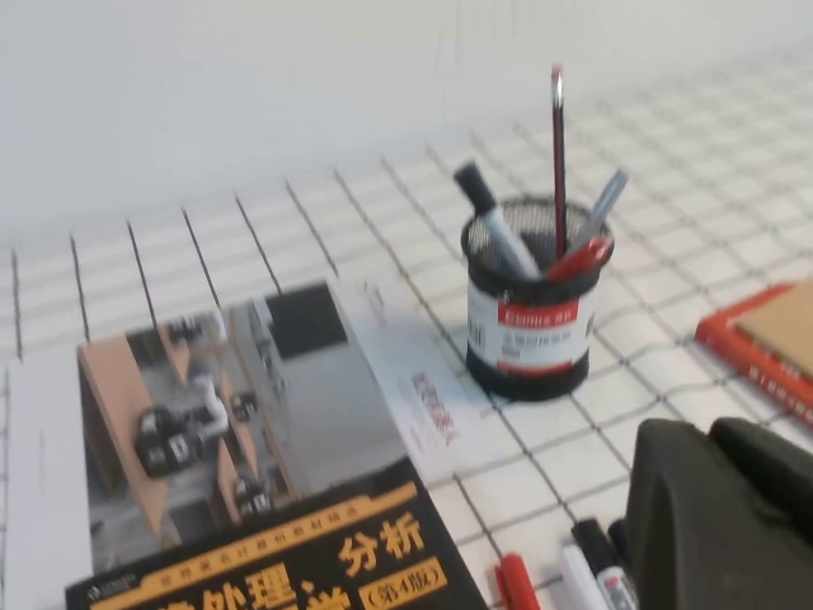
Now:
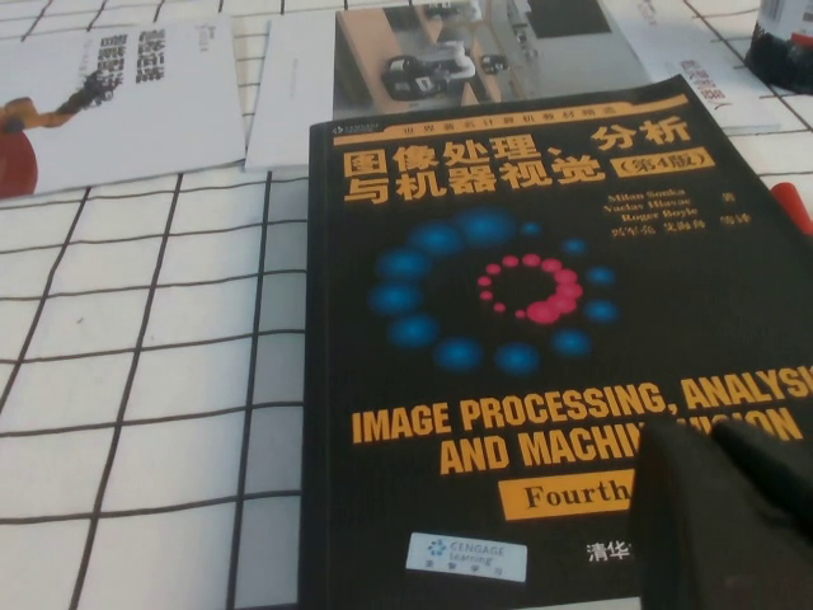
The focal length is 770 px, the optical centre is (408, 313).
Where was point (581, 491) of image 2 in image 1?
out of view
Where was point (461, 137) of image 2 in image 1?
[219, 581]
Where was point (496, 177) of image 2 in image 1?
out of view
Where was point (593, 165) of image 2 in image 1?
[344, 603]
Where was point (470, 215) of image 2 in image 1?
out of view
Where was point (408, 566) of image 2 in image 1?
out of view
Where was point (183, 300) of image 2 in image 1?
out of view
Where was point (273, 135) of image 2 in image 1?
[28, 558]
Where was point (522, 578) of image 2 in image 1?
out of view
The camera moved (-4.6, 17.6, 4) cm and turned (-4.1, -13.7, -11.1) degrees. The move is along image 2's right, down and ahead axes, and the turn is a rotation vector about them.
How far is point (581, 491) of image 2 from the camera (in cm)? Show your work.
Same point in image 1: out of view, so can't triangulate
Depth ~ 21.4 cm
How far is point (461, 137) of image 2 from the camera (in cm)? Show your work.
Same point in image 1: (219, 581)
Lens distortion: small
Corrected for the turn = (219, 581) rotated by (4.1, 13.7, 11.1) degrees = (368, 491)
Shift in y = 491 - 137 = 354 px
Pixels from centre = 491 - 313 = 178 px
Depth = (focal length * move down - pixels from centre * move ahead) / shift = (770 * 17.6 - 178 * 4) / 354 = (13552 - 712) / 354 = 12840 / 354 = 36.3 cm
